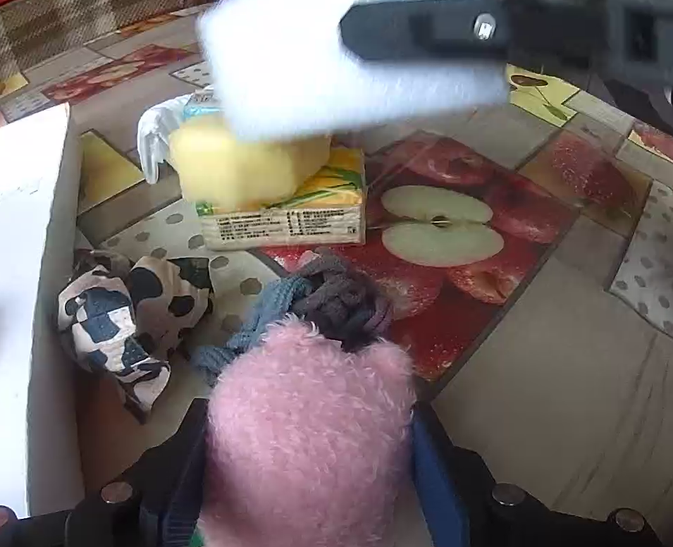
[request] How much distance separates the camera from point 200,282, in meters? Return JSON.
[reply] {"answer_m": 0.157}
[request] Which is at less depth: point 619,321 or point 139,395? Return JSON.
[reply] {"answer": "point 139,395"}
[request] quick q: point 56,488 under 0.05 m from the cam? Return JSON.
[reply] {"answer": false}
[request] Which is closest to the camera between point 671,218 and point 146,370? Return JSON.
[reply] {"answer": "point 146,370"}
